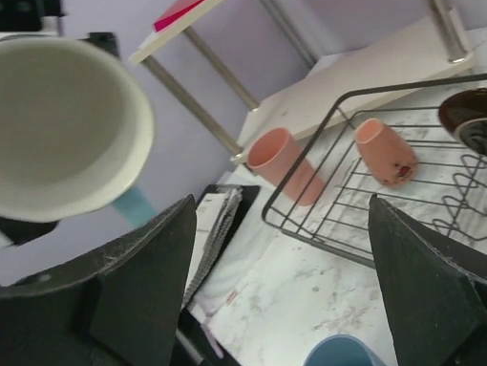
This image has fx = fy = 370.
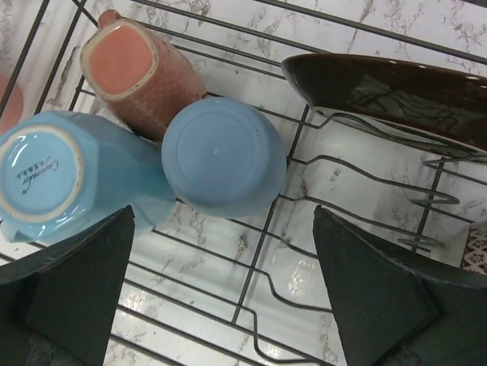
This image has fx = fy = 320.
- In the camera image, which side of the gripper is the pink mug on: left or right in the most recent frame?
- Left.
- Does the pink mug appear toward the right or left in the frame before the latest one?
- Right.
